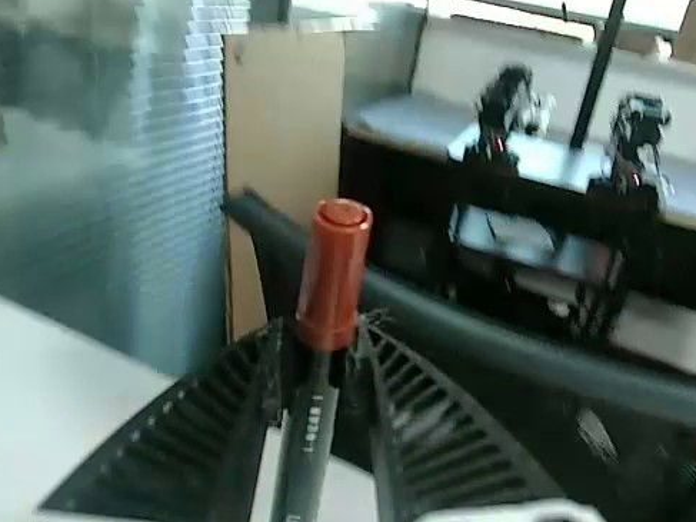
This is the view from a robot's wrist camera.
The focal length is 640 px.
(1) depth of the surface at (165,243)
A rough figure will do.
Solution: approximately 1133 mm
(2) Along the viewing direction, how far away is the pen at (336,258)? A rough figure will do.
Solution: approximately 118 mm
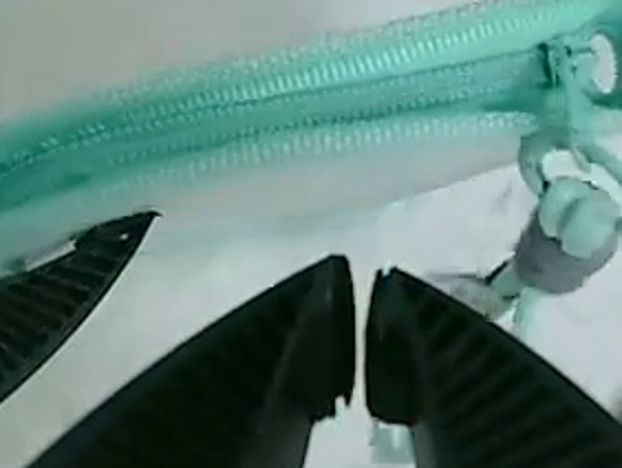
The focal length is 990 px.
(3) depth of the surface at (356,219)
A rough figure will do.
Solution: approximately 370 mm
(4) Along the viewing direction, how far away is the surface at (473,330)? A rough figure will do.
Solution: approximately 121 mm
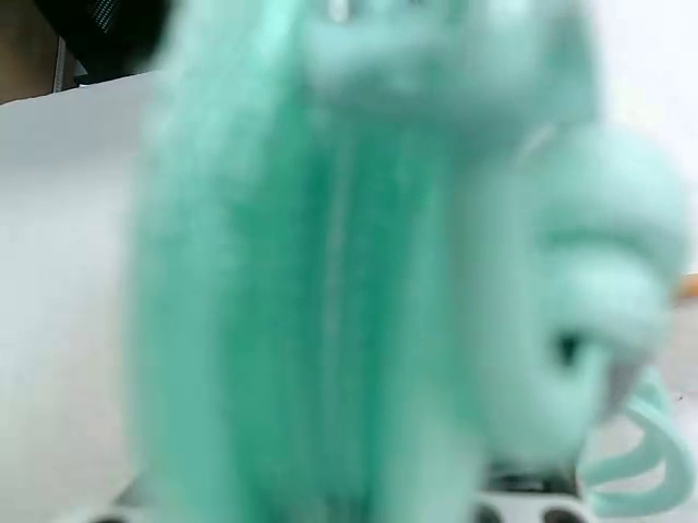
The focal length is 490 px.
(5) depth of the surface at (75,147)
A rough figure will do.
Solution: approximately 355 mm
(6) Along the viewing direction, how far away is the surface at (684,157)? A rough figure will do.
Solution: approximately 298 mm
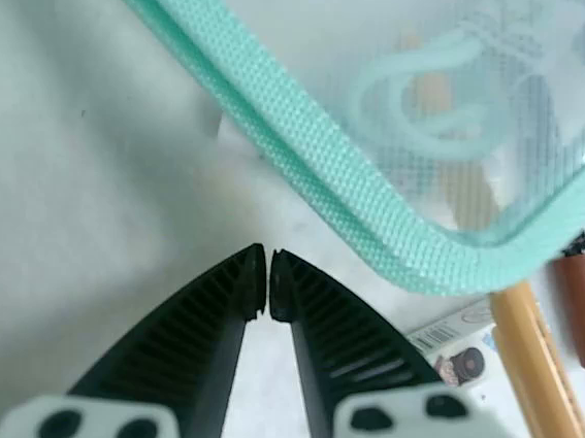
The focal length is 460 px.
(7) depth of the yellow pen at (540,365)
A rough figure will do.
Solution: approximately 133 mm
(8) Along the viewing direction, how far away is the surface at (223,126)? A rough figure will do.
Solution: approximately 160 mm
